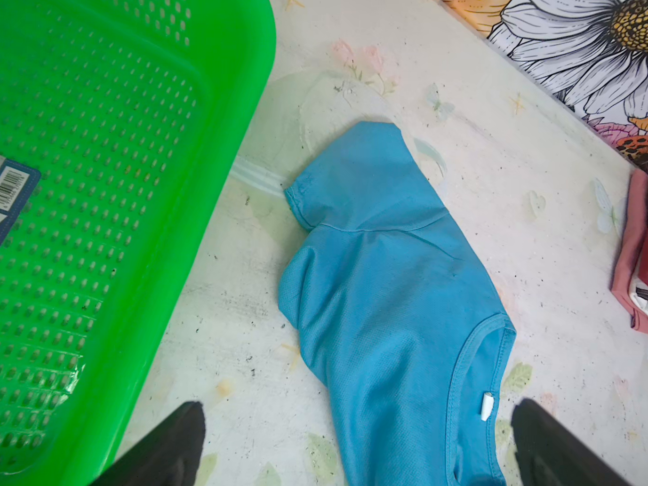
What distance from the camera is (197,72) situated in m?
0.276

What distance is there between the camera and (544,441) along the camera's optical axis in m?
0.077

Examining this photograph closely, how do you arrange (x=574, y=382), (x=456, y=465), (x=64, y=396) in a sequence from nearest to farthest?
(x=64, y=396) → (x=456, y=465) → (x=574, y=382)

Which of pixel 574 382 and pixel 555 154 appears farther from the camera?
pixel 555 154

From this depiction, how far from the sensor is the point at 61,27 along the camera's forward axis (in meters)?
0.255

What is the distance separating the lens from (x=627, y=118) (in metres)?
0.471

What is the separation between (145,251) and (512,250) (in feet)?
1.315

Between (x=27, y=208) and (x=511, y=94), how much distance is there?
0.530 meters

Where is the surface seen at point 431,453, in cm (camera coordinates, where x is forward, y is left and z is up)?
(27.3, -9.6, -17.4)

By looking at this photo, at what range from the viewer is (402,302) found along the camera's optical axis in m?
0.289

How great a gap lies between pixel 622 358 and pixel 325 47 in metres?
0.589

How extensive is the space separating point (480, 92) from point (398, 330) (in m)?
0.322

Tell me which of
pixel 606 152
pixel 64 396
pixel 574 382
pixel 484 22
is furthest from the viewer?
pixel 606 152

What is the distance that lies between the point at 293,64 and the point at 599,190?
508mm

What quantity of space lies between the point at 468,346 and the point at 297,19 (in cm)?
35.3

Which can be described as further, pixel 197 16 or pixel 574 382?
pixel 574 382

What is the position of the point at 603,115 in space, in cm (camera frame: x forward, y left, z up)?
(48.0, -47.1, 20.2)

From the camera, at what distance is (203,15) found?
0.234 meters

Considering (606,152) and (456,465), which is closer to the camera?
(456,465)

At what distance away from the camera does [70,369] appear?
0.771 ft

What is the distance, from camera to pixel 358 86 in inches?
13.38

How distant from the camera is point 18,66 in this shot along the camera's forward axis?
0.806 feet

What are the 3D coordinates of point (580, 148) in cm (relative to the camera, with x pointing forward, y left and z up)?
(46.1, -41.1, 14.2)
